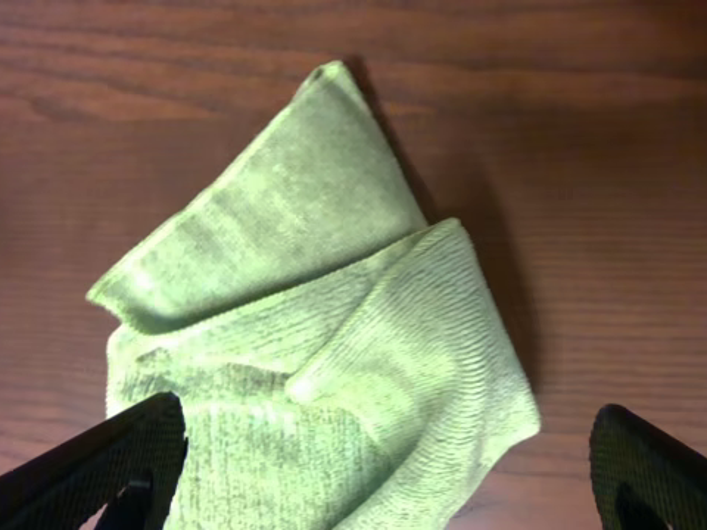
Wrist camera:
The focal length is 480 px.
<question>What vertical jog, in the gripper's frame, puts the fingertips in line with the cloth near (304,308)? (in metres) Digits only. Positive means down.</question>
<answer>0.025</answer>
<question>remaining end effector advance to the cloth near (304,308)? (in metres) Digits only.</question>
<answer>0.095</answer>
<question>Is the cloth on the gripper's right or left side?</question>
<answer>left</answer>
